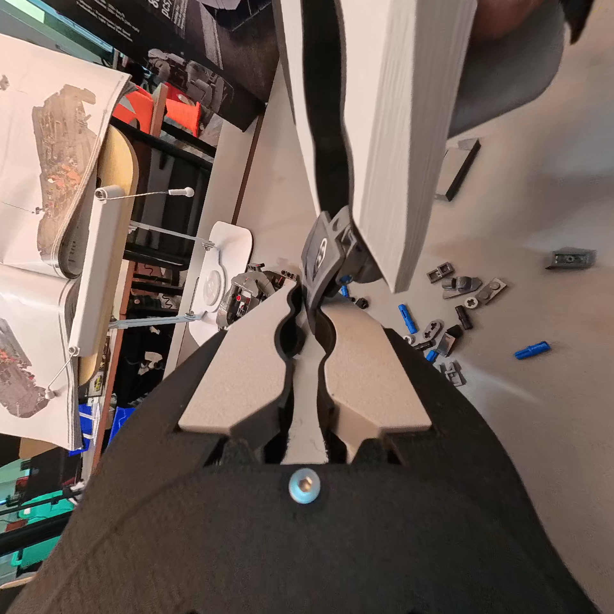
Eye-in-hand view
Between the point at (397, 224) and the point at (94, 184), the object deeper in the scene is the point at (94, 184).
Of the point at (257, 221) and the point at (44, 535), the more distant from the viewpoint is the point at (44, 535).
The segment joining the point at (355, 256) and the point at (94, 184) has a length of 35.1 centimeters.
